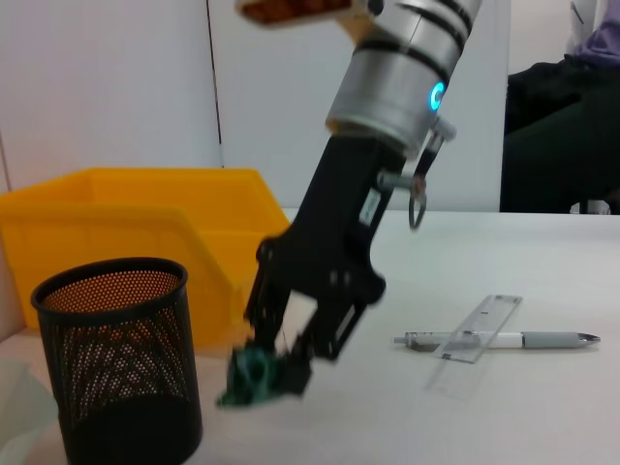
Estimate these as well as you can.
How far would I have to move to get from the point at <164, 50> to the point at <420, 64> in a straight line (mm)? approx. 500 millimeters
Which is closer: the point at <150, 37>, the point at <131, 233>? the point at <131, 233>
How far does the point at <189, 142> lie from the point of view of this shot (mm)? approx. 796 millimeters
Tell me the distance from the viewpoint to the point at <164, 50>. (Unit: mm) approx. 727 millimeters
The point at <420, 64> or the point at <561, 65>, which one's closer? the point at <420, 64>
